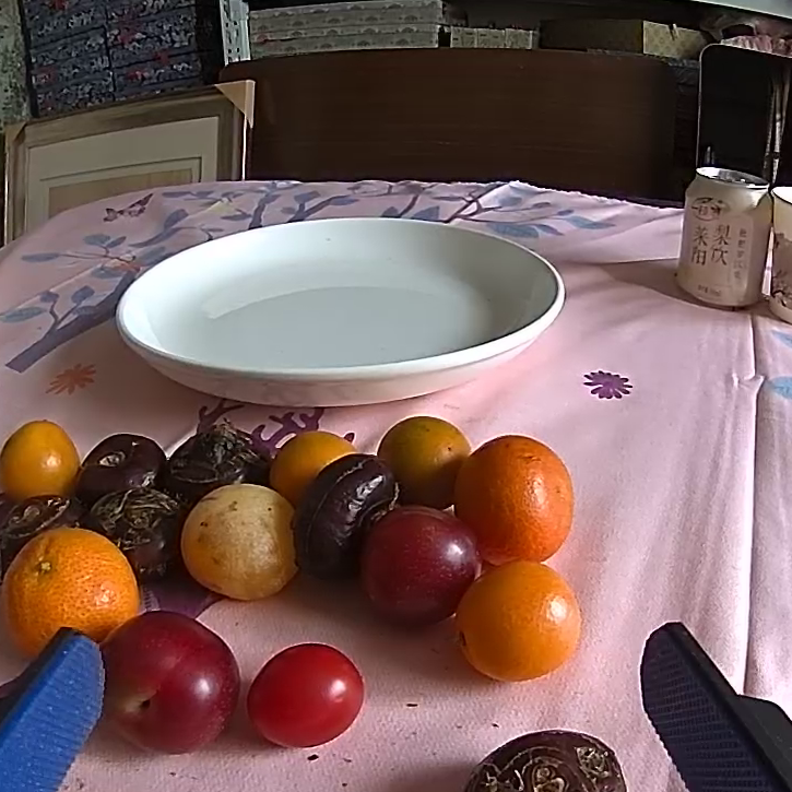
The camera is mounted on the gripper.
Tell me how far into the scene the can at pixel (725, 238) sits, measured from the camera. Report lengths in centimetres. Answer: Approx. 39.1 centimetres.
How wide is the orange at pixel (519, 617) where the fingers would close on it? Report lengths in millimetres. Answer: Approx. 35 millimetres.
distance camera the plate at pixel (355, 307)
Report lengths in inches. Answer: Approx. 16.5 inches.
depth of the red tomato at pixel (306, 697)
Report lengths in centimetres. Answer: Approx. 16.9 centimetres.
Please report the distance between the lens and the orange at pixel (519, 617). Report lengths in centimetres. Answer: Approx. 18.0 centimetres.
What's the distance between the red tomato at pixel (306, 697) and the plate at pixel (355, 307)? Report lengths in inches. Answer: Approx. 11.6 inches.
